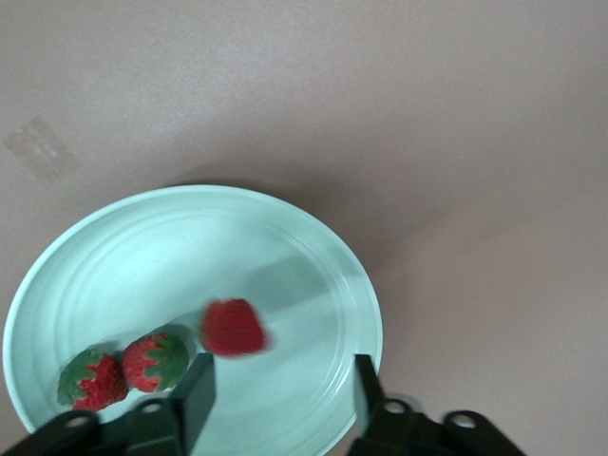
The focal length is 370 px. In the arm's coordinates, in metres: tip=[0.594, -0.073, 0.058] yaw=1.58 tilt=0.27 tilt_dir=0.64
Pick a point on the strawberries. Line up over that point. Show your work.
Strawberries: pixel (233, 329)
Where the gripper would land: (273, 306)
Offset right in the image ≈ -0.023 m
Offset up in the image ≈ 0.002 m
Image right, in the arm's axes = (cos(yaw), sin(yaw)) = (cos(1.58), sin(1.58)) = (-0.009, 1.000)
Image up, in the arm's axes = (-sin(yaw), cos(yaw)) = (-1.000, -0.009)
Move = offset right × image right + offset up × image up = -0.023 × (-0.009, 1.000) + 0.002 × (-1.000, -0.009) = (-0.002, -0.023) m
New position = tip + move = (0.594, -0.073) + (-0.002, -0.023) = (0.592, -0.096) m
Distance to move = √((-0.002)² + (-0.023)²) = 0.023 m
Lined up to begin with (within 0.02 m)? 0.023 ≥ 0.02, so no
